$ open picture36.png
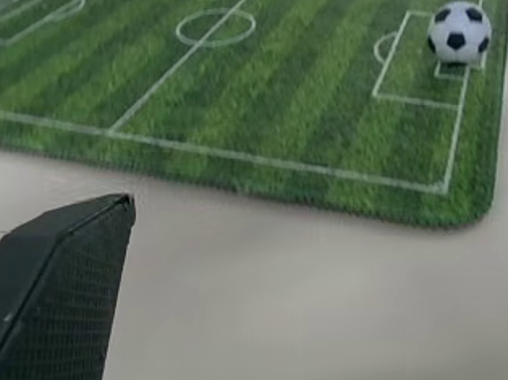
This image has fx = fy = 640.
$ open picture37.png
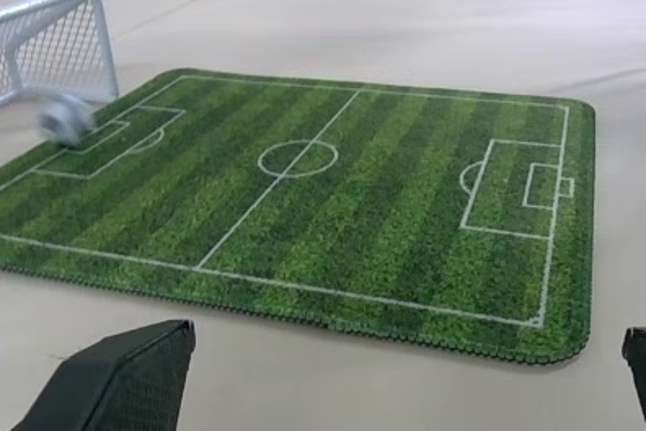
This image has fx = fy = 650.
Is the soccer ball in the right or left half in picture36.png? right
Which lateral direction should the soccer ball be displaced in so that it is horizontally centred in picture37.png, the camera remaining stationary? right
